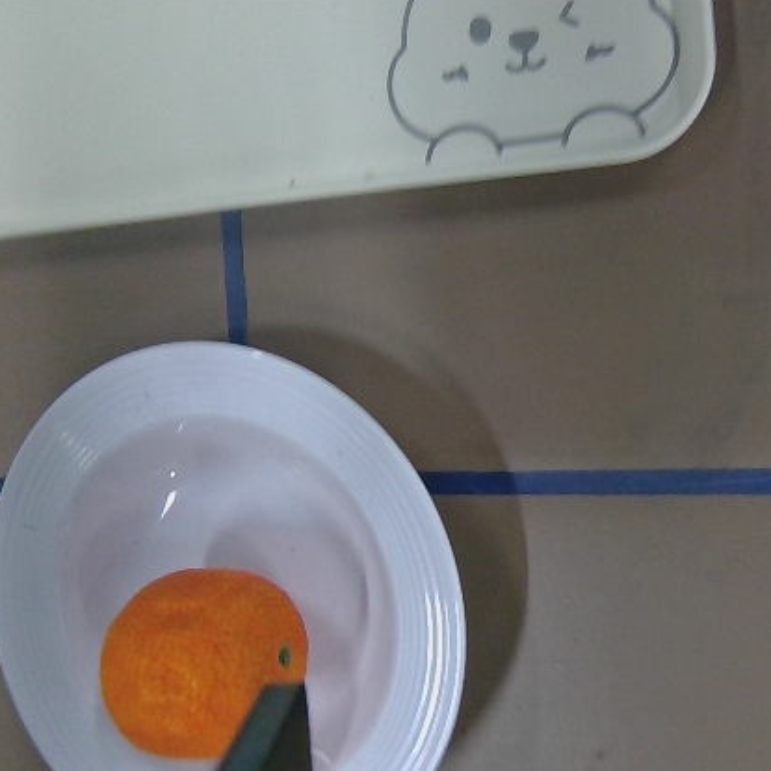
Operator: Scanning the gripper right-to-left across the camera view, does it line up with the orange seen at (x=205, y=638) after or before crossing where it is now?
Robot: after
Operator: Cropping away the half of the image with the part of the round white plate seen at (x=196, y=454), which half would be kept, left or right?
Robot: right
